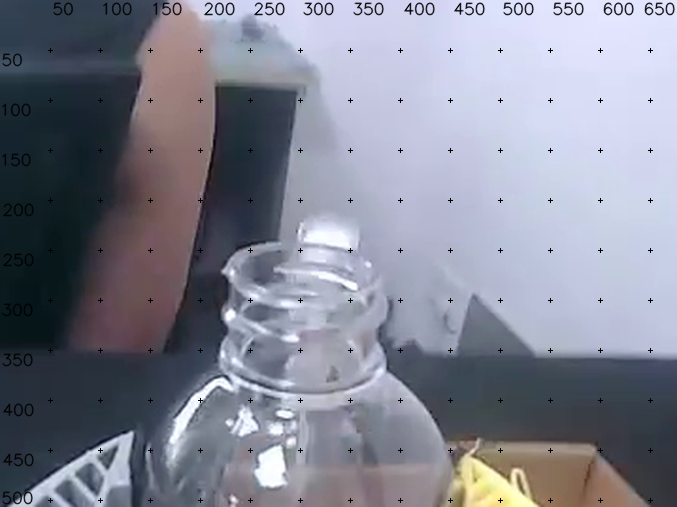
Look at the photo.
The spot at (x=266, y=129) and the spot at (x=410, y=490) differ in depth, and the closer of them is the spot at (x=410, y=490).
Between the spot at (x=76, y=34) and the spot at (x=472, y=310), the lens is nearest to the spot at (x=76, y=34).
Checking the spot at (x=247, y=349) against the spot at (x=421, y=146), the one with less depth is the spot at (x=247, y=349).
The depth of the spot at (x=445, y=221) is 1.47m.
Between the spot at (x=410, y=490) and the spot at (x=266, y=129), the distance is 1.58m.
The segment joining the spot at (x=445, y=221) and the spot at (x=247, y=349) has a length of 1.37m.
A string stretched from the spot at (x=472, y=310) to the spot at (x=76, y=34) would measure 0.94m.
